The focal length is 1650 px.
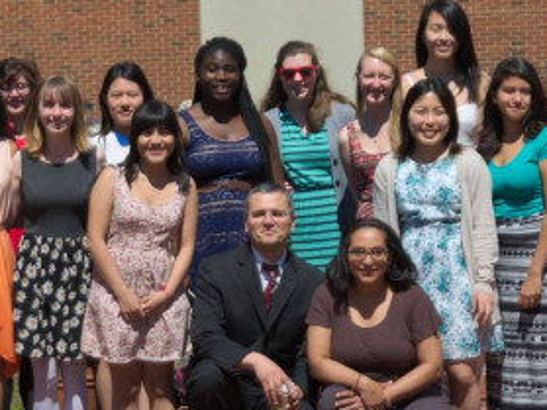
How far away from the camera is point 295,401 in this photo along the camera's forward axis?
7.39m

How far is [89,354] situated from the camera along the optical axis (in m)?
7.49

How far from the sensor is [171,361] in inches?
296

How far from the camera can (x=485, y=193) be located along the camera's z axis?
24.6ft

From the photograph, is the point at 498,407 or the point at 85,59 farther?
the point at 85,59

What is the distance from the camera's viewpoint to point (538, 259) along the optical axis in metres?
7.47

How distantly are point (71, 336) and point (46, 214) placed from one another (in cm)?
58

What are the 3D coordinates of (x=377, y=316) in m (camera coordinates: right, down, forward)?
(0.46, 0.50, 7.41)

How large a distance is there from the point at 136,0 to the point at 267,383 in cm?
2112

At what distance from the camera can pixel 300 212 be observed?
27.2ft

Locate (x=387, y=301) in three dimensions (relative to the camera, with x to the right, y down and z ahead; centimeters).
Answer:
(51, 43, 742)

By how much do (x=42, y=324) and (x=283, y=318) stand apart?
110cm

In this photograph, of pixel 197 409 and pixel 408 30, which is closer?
pixel 197 409

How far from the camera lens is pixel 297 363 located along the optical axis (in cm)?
764

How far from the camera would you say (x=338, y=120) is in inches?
330

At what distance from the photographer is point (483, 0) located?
26.8 metres

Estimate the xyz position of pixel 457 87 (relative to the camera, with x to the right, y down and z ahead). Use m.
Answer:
(0.93, -0.59, 8.31)

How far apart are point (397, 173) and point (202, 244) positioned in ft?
3.35

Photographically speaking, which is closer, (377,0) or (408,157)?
(408,157)

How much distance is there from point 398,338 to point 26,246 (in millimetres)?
1771

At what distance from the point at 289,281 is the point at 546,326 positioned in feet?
3.88
